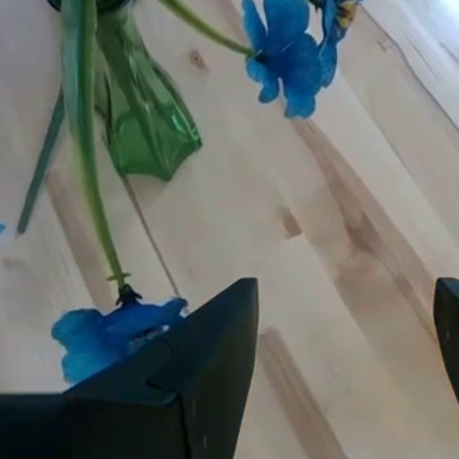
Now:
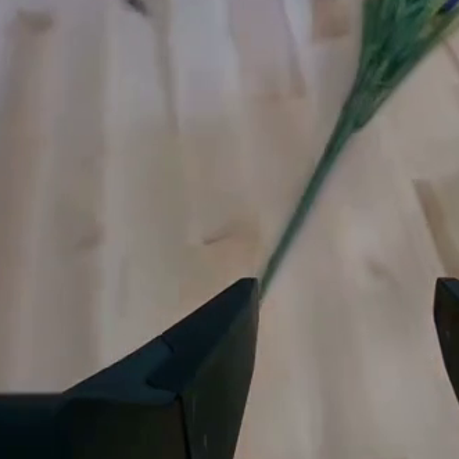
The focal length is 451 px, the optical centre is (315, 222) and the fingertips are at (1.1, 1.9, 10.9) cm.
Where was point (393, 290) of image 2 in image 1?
[26, 277]
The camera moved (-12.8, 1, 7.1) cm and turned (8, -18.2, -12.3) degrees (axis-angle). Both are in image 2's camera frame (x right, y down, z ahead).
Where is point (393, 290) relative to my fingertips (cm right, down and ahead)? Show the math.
Same point in image 1: (26, 277)
Lens distortion: small
Corrected for the turn = (26, 277) rotated by (-8, 18.2, 12.3) degrees = (185, 289)
Parallax in x = 185 - 393 = -208 px
Pixels from centre = 185 - 315 = -130 px
Depth = (focal length × move right - pixels from centre × move ahead) / parallax = (451 × (-12.8) - (-130) × 7.1) / (-208) = (-5772.8 - (-923)) / (-208) = -4849.8 / (-208) = 23.3 cm
Right of the camera = (x - centre x) × depth / focal length = (393 - 315) × 23.3 / 451 = 4.0 cm
Down from the camera = (y - centre y) × depth / focal length = (290 - 222) × 23.3 / 451 = 3.5 cm
From the fingertips = (right, down, depth) - fingertips = (4.0, 3.5, 23.3) - (1.1, 1.9, 10.9) = (2.9, 1.6, 12.4) cm
Between the fingers? no
